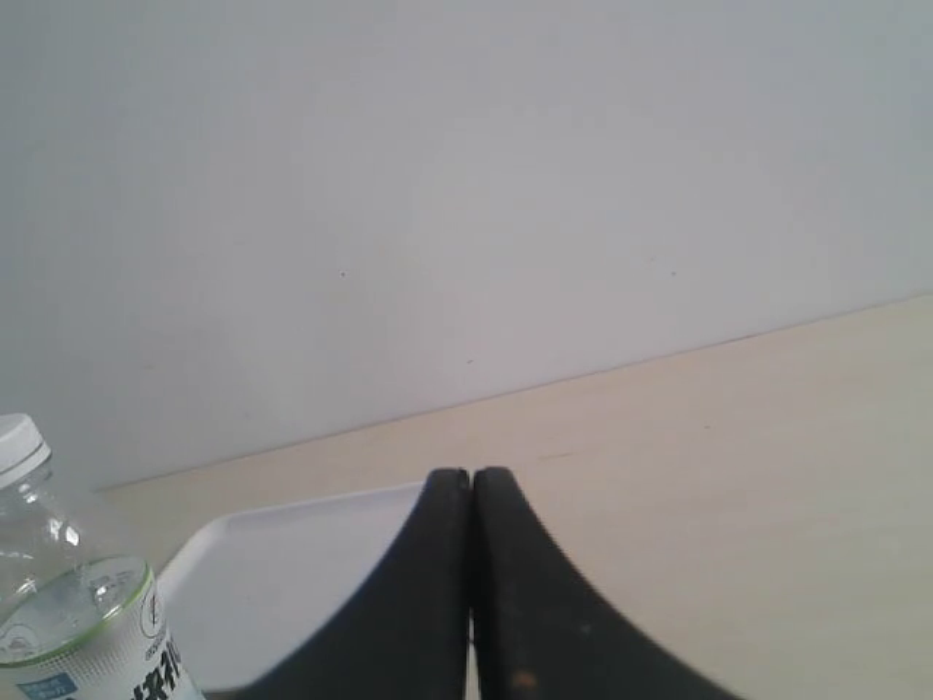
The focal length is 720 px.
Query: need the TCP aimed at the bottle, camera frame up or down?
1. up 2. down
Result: 2
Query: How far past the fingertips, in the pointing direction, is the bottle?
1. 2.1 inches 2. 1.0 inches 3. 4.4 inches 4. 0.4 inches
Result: 3
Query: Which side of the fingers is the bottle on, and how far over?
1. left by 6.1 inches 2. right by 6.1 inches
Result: 1
